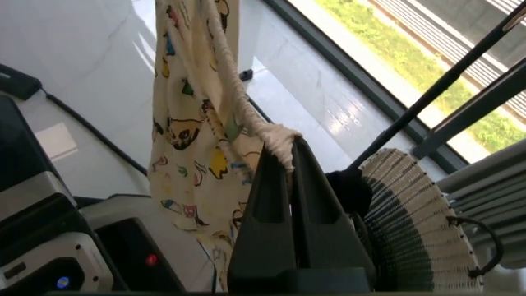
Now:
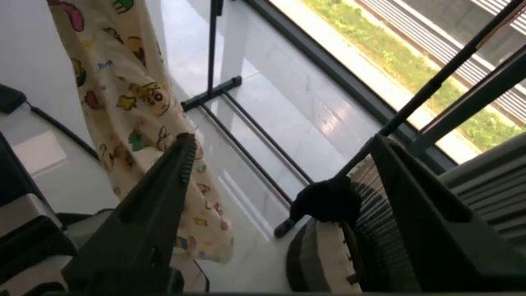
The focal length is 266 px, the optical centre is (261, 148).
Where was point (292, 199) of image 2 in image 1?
hidden
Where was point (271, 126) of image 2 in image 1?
[280, 121]
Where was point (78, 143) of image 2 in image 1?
[91, 130]
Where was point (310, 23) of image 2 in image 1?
[322, 20]
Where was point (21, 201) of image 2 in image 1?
[38, 178]
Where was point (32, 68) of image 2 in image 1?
[49, 56]
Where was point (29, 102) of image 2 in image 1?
[45, 89]
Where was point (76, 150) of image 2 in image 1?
[88, 137]
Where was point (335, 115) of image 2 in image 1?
[346, 112]
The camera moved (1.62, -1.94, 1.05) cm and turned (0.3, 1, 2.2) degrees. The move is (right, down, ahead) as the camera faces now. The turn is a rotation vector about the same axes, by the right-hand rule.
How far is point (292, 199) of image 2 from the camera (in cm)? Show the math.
In image 1: hidden, so can't triangulate
Estimated depth: about 109.5 cm
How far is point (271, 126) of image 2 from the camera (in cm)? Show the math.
In image 1: (280, 121)
Lens distortion: small
With the camera's turn undone = (280, 121) rotated by (-0.3, -1, -2.2) degrees = (274, 122)
Shift in y = 122 - 126 = -4 px, too small to triangulate
Estimated depth: about 126.8 cm
